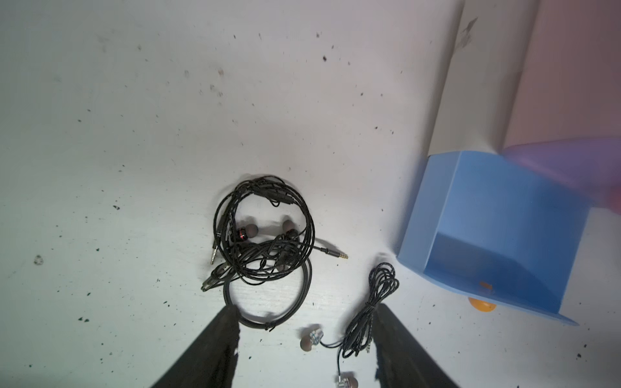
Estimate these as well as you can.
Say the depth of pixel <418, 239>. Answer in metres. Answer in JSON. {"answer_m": 0.210}
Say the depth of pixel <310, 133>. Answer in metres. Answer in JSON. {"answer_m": 0.212}
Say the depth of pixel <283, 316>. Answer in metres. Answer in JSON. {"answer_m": 0.210}
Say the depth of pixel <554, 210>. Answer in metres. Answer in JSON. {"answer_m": 0.255}
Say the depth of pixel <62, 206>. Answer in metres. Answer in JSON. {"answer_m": 0.164}
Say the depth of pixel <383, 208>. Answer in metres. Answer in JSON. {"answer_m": 0.236}
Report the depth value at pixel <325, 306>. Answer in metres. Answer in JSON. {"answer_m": 0.223}
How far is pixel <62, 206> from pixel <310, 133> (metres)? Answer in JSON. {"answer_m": 0.205}
